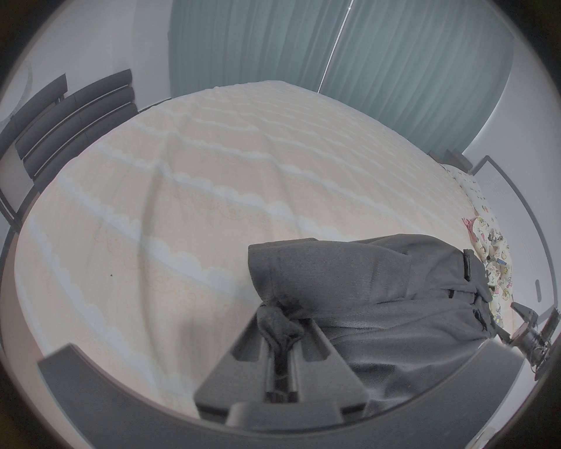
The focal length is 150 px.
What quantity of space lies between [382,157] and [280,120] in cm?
27.5

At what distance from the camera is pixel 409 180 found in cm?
30.4

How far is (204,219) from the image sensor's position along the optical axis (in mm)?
121

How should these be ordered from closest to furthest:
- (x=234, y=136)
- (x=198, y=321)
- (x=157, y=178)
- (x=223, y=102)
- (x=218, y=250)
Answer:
(x=198, y=321) < (x=218, y=250) < (x=157, y=178) < (x=234, y=136) < (x=223, y=102)

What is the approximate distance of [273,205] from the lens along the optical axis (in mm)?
147

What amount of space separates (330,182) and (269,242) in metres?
0.126

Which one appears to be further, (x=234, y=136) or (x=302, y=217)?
(x=234, y=136)

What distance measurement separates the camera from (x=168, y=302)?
0.259 feet

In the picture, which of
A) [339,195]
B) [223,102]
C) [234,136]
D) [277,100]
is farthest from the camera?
[277,100]

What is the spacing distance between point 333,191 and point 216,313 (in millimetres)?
179

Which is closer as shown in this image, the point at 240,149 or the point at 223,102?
the point at 240,149

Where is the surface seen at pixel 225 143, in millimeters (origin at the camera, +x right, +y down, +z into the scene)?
(-77, -115, 194)

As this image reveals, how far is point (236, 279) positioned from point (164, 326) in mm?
58

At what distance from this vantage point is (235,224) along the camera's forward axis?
0.126 m

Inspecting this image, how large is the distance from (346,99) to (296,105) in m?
1.081

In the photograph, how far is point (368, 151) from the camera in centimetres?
31.5

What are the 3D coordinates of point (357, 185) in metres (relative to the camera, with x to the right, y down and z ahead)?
(0.117, -0.058, 0.208)

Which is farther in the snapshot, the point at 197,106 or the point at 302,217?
the point at 197,106

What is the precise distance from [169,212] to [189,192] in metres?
0.029

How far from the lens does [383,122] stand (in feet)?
3.533

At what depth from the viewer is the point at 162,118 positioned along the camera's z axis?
20.4 centimetres

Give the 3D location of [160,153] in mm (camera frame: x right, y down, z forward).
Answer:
(-152, -91, 152)

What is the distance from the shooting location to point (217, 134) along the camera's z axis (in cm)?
20.7
